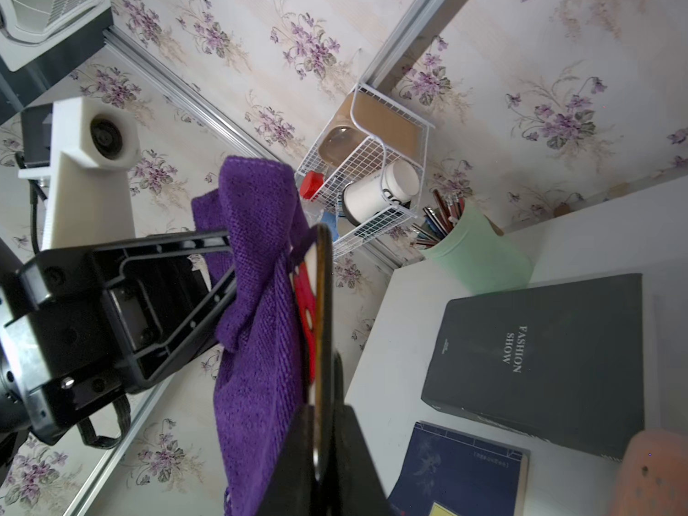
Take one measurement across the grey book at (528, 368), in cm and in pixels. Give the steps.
Actual size: about 26.3 cm
Opposite edges: (428, 370), (642, 366)
Size in pixels = sqrt((642 - 428)^2 + (370 - 366)^2) = 214 px
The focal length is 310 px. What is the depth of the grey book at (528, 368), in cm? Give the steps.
Distance from the camera = focal length * actual size / size in pixels = 310 * 26.3 / 214 = 38.1 cm
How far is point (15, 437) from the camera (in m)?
0.20
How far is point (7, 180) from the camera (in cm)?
62.0
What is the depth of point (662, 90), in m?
0.39
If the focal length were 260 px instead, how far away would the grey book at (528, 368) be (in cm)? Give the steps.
Distance from the camera = focal length * actual size / size in pixels = 260 * 26.3 / 214 = 32.0 cm
